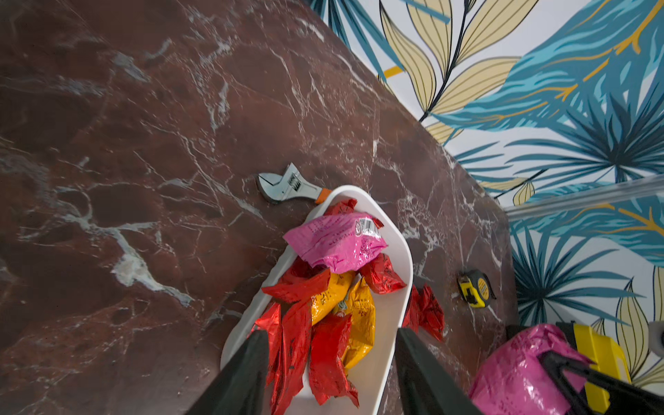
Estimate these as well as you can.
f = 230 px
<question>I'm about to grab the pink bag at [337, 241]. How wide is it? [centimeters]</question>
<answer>Around 5.3 cm</answer>
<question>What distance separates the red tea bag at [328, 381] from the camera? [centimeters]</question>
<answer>Around 23.2 cm</answer>
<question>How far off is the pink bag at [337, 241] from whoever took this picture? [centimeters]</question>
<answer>Around 19.8 cm</answer>
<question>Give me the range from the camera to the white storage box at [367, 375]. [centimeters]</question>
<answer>Around 25.8 cm</answer>
